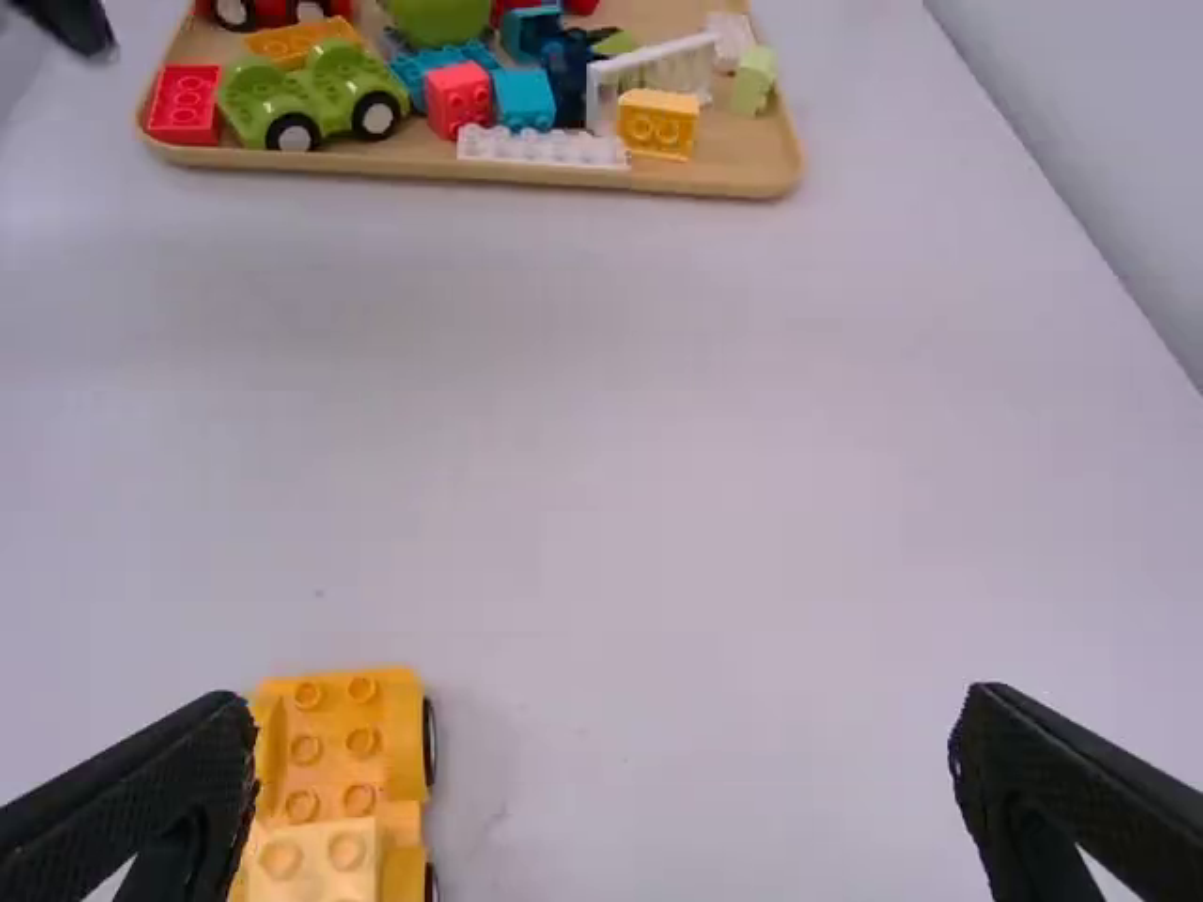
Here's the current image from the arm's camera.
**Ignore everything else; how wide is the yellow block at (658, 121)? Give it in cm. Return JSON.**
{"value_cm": 4.6}

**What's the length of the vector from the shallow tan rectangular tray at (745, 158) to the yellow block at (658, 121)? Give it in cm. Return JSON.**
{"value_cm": 6.2}

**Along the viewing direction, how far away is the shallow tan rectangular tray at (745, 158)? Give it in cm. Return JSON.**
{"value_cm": 45.5}

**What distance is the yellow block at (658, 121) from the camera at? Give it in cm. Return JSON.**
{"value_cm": 42.9}

